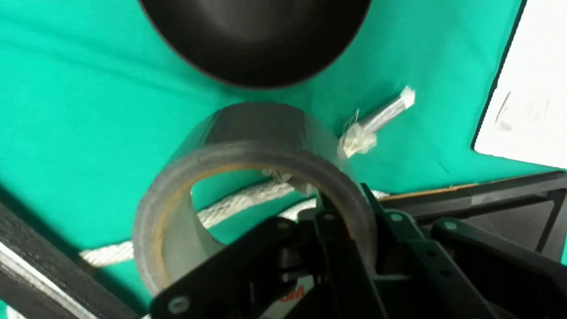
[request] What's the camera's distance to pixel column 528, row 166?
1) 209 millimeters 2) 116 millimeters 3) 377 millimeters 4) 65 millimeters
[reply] 3) 377 millimeters
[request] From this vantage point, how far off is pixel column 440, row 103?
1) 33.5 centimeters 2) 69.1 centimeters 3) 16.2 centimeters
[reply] 1) 33.5 centimeters
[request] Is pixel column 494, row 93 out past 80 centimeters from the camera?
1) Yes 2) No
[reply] 2) No
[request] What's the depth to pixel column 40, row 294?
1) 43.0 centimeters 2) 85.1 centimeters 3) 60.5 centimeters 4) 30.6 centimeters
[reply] 4) 30.6 centimeters
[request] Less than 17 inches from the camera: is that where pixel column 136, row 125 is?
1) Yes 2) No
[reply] 1) Yes
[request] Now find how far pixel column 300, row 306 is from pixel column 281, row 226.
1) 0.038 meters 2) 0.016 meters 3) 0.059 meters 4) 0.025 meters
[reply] 1) 0.038 meters
